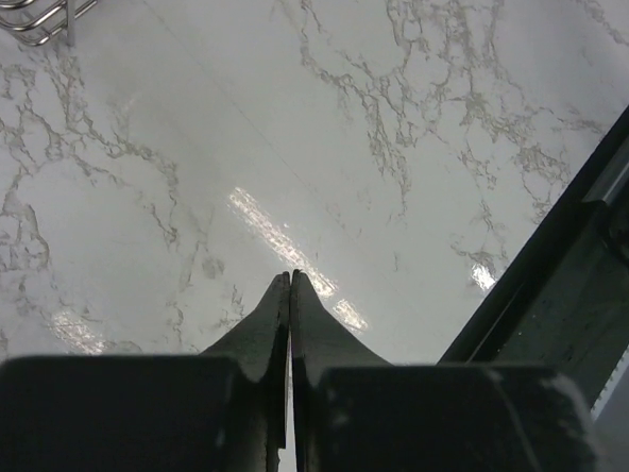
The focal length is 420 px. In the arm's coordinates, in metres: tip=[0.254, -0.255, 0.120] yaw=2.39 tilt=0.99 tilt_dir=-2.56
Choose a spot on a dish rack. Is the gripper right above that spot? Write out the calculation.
Dish rack: pixel (47, 6)
Spot straight below the gripper: (233, 274)
Offset right in the image ≈ -0.103 m
Offset up in the image ≈ 0.144 m
Image right, in the arm's axes = (cos(yaw), sin(yaw)) = (cos(2.39), sin(2.39)) = (-0.731, 0.683)
Image up, in the arm's axes = (-sin(yaw), cos(yaw)) = (-0.683, -0.731)
Move = offset right · image right + offset up · image up = -0.103 · (-0.731, 0.683) + 0.144 · (-0.683, -0.731) = (-0.023, -0.176) m
New position = tip + move = (0.254, -0.255) + (-0.023, -0.176) = (0.231, -0.431) m
Distance to move = √((-0.023)² + (-0.176)²) = 0.177 m
Lined up (within 0.02 m)? 0.177 ≥ 0.02, so no
